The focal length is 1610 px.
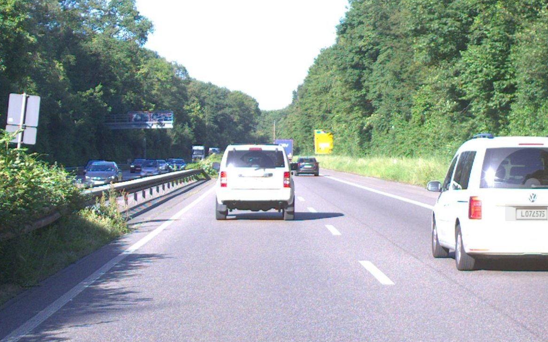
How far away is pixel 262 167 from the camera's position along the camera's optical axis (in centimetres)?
3579

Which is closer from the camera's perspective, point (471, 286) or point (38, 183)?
point (471, 286)

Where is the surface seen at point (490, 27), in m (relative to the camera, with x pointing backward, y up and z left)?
(-77.97, 6.91, -10.54)

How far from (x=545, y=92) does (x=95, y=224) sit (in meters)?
39.5

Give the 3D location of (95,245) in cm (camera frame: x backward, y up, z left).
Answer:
(-2430, -111, 270)

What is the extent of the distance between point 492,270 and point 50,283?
18.6ft

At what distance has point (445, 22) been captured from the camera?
262 feet

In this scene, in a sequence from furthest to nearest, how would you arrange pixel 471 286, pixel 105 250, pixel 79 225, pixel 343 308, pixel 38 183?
1. pixel 79 225
2. pixel 105 250
3. pixel 38 183
4. pixel 471 286
5. pixel 343 308

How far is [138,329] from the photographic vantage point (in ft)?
44.7

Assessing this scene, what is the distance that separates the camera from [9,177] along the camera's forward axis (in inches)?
670

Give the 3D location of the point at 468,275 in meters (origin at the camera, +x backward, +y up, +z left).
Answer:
(-19.72, -1.27, -2.38)

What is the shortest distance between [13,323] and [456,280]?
6.77m

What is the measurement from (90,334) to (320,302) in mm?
3460

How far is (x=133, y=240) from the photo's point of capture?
26.8 metres

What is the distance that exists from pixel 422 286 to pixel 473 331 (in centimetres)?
468

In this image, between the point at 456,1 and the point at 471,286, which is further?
the point at 456,1

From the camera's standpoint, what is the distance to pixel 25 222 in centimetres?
1830

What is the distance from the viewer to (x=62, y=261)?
20660 millimetres

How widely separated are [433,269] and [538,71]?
43818 millimetres

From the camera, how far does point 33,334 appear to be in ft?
43.4

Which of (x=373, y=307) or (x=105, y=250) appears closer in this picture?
(x=373, y=307)

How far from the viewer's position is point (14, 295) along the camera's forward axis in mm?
16523

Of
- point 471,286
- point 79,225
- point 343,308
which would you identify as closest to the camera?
point 343,308
